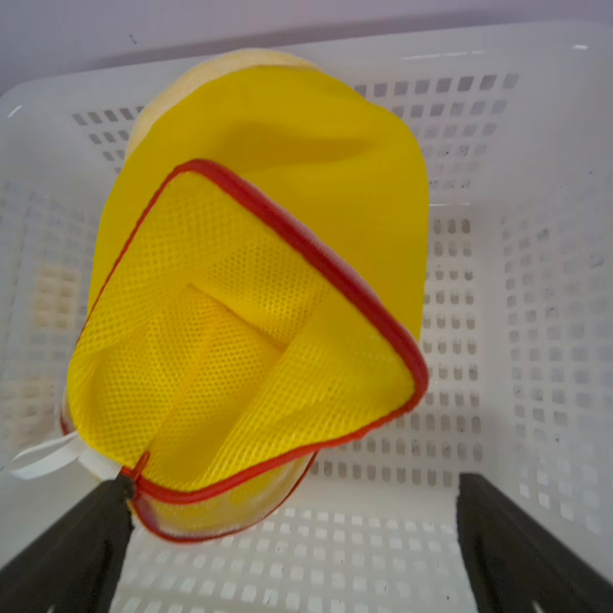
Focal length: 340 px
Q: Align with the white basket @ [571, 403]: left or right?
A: right
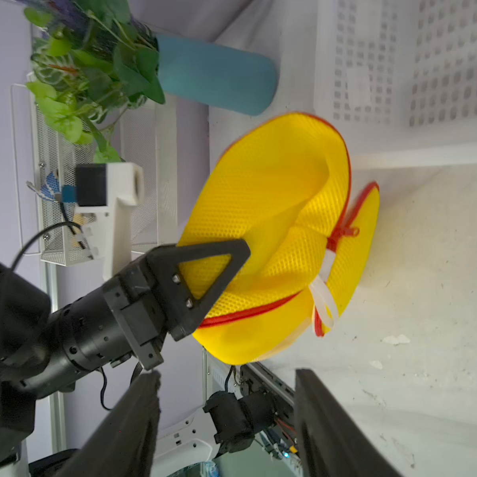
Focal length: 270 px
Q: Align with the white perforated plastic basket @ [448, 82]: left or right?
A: right
